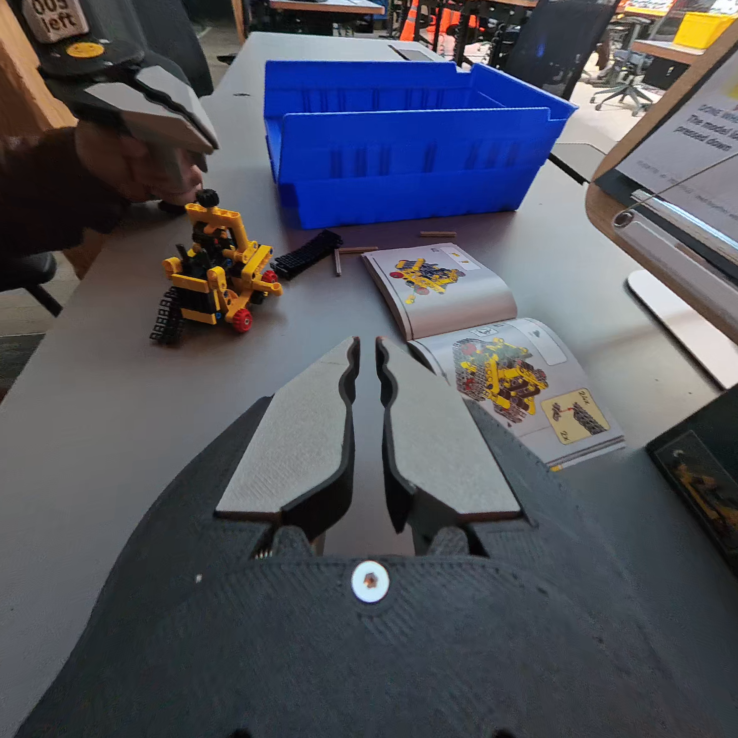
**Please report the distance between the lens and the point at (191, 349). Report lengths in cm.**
22.8 cm

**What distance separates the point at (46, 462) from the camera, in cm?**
17.3 cm

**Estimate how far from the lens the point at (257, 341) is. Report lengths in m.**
0.235 m

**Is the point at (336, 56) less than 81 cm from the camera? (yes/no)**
no

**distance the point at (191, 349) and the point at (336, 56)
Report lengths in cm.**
131.2 cm

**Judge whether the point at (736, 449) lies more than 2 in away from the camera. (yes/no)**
yes

